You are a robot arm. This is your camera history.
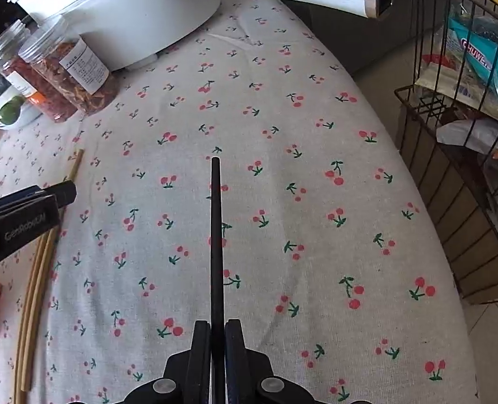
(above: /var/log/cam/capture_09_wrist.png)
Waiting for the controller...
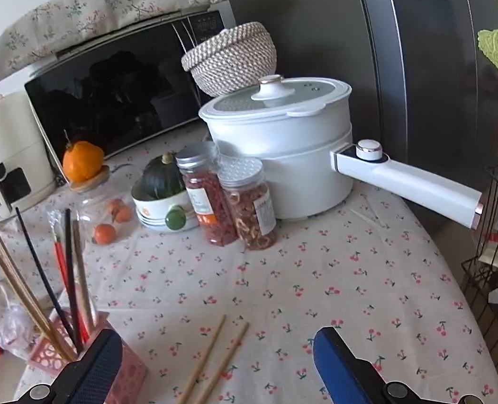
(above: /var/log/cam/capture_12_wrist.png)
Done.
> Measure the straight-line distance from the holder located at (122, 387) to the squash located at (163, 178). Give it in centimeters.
32.5 centimetres
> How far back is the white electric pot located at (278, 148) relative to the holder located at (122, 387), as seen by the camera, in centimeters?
Around 14.3 centimetres, I think.
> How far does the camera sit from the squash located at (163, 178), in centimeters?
Somewhere near 46.4 centimetres.
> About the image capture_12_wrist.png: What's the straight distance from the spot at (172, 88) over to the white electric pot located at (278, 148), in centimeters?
35.4 centimetres
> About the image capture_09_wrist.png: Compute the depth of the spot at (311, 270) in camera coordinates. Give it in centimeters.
Maybe 15.8 centimetres.
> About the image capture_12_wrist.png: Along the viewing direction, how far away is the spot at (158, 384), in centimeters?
25.4 centimetres from the camera.
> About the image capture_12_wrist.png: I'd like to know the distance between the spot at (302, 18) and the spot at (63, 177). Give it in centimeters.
That's roughly 69.9 centimetres.
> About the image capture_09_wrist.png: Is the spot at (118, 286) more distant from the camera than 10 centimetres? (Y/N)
Y
